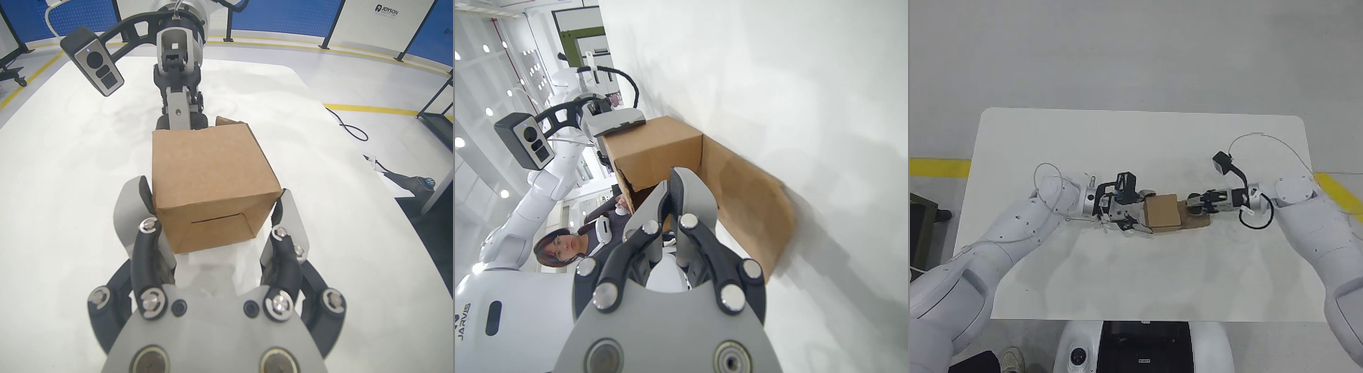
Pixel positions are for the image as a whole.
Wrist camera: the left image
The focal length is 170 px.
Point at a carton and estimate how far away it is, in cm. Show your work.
Location: (205, 166)
Edges: (152, 196), (272, 169)
Size in pixels = √((272 − 152)² + (196 − 169)²) = 123 px
Physical size ≈ 7.9 cm
Distance = focal length × physical size / size in pixels = 170 × 7.9 / 123 = 10.9 cm
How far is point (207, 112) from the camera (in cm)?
29.9
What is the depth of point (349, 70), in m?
2.03
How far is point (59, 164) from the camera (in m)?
0.21
